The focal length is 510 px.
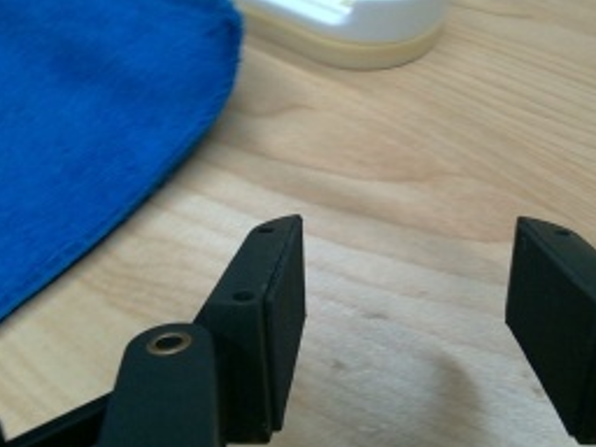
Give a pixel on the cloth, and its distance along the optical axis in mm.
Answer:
(15, 124), 162 mm

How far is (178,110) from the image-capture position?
0.162 m

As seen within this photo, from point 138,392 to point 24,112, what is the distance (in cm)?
13.1

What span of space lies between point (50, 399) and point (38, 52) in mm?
118

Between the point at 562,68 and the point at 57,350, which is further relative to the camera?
the point at 562,68

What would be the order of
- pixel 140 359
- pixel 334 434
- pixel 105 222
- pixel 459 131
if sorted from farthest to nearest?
pixel 459 131, pixel 105 222, pixel 334 434, pixel 140 359

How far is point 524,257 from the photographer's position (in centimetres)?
8.9

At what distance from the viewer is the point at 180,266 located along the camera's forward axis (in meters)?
0.136

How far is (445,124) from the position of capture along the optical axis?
16.4 cm

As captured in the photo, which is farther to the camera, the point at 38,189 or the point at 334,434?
the point at 38,189

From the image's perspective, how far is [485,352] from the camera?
119 millimetres

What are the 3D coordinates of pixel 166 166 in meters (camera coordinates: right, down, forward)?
(-0.036, -0.016, 0.149)

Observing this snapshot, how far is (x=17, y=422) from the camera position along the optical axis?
115mm

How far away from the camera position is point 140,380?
6.4cm

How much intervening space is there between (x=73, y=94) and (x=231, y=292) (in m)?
0.120

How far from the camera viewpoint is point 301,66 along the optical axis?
18.0 cm

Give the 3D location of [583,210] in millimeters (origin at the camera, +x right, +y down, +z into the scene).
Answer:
(86, -4, 143)
